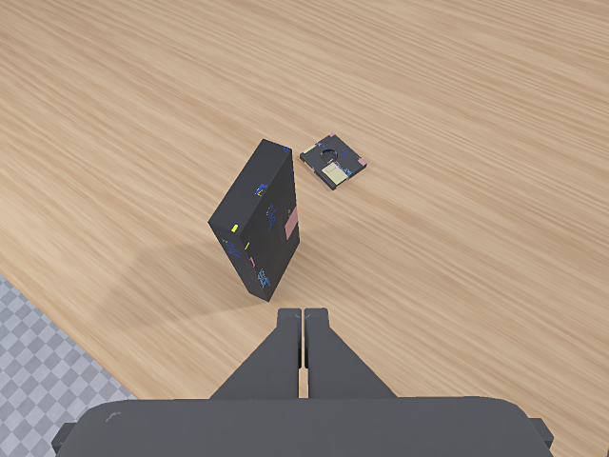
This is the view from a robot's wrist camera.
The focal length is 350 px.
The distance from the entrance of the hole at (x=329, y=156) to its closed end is 5 mm.
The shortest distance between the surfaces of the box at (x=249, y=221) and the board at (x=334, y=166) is 81 mm.
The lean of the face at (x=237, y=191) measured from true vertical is 90°.
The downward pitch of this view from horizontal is 63°.
